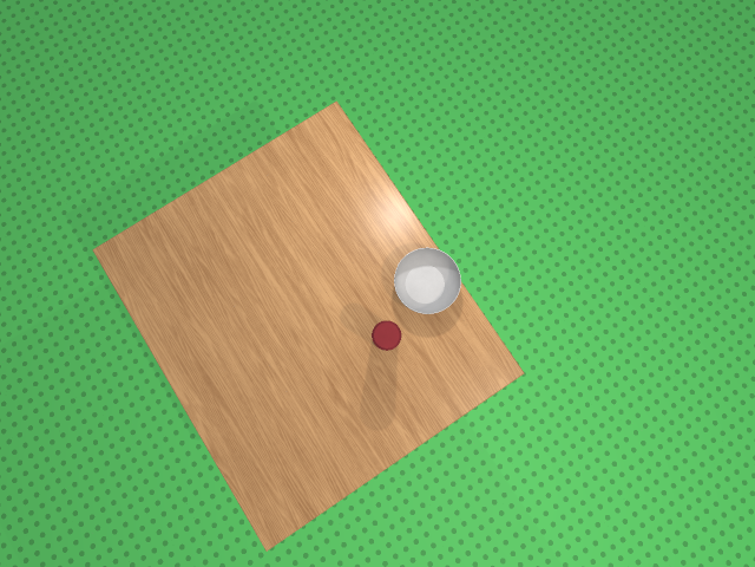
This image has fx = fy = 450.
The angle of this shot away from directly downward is 8°.
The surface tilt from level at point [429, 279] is 0°.
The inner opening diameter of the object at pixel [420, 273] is 13.0 cm.
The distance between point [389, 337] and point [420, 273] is 20.1 cm.
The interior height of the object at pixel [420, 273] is 5.1 cm.
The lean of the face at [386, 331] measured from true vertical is 90°.
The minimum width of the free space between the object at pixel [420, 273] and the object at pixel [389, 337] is 4.5 cm.
